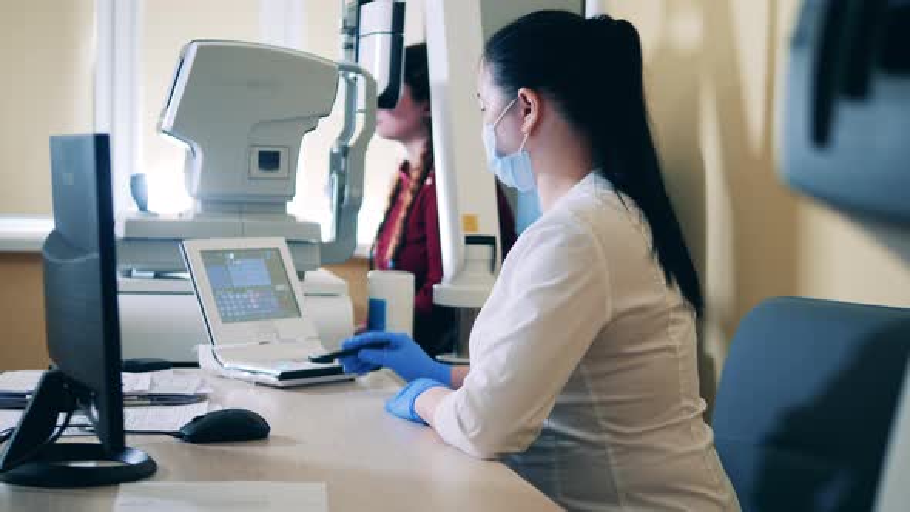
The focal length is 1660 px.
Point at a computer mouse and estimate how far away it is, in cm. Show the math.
Pixel: (225, 426)
Opposite edges: (181, 431), (267, 423)
Span in pixels = sqrt((267 - 181)**2 + (431 - 423)**2) = 86 px
Physical span ~ 10.9 cm
Depth = focal length * physical span / span in pixels = 1660 * 10.9 / 86 = 210.4 cm
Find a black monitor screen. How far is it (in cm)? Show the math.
Pixel: (85, 281)
Opposite edges: (73, 136), (107, 448)
Span in pixels = sqrt((107 - 73)**2 + (448 - 136)**2) = 314 px
Physical span ~ 34.8 cm
Depth = focal length * physical span / span in pixels = 1660 * 34.8 / 314 = 184.0 cm
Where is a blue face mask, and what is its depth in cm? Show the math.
Pixel: (508, 162)
Opposite edges: (492, 124), (525, 192)
Span in pixels = sqrt((525 - 492)**2 + (192 - 124)**2) = 76 px
Physical span ~ 10.9 cm
Depth = focal length * physical span / span in pixels = 1660 * 10.9 / 76 = 238.1 cm
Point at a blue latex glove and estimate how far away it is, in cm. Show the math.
Pixel: (394, 358)
Opposite edges: (343, 346), (451, 370)
Span in pixels = sqrt((451 - 343)**2 + (370 - 346)**2) = 111 px
Physical span ~ 16.5 cm
Depth = focal length * physical span / span in pixels = 1660 * 16.5 / 111 = 246.8 cm
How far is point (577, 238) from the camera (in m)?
2.082
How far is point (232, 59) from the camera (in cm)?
277.0
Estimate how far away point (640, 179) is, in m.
2.204
